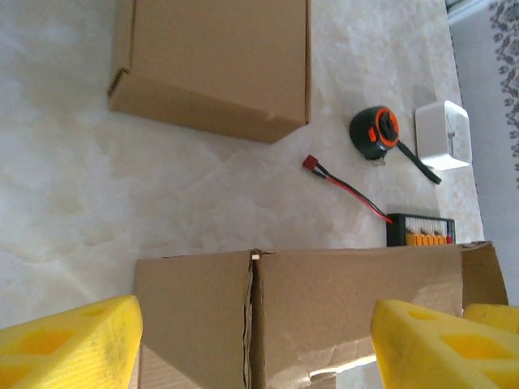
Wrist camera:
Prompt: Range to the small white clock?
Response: roughly 0.433 m

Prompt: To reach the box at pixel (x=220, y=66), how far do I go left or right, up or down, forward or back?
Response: 0.026 m to the left / 0.056 m up / 0.174 m forward

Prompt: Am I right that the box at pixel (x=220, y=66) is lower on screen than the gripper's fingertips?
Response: no

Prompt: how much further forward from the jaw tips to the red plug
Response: roughly 0.239 m

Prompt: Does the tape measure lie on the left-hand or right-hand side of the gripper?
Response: right

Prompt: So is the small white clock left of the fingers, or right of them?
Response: right

